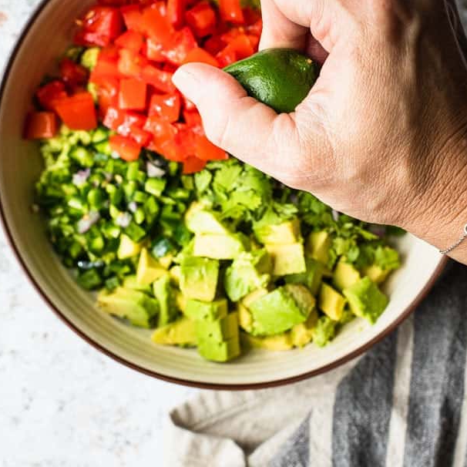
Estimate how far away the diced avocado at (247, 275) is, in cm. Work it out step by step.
Edges: (241, 253), (241, 300)
Physical span: about 2.0 cm
Apparent span = 300 - 253 = 47 px
Focal length: about 1420 px
Depth = focal length * physical span / apparent span = 1420 * 2.0 / 47 = 60.4 cm
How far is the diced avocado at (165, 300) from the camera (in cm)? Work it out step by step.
Edges: (162, 275), (170, 323)
Physical span: about 2.1 cm
Apparent span = sqrt((170 - 162)^2 + (323 - 275)^2) = 49 px
Depth = focal length * physical span / apparent span = 1420 * 2.1 / 49 = 60.9 cm
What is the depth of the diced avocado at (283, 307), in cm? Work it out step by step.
Edges: (251, 324), (313, 299)
Physical span: about 2.8 cm
Apparent span = sqrt((313 - 251)^2 + (324 - 299)^2) = 67 px
Depth = focal length * physical span / apparent span = 1420 * 2.8 / 67 = 59.3 cm
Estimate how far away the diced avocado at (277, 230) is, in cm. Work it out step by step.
Edges: (256, 236), (300, 230)
Physical span: about 1.9 cm
Apparent span = sqrt((300 - 256)^2 + (236 - 230)^2) = 44 px
Depth = focal length * physical span / apparent span = 1420 * 1.9 / 44 = 61.3 cm
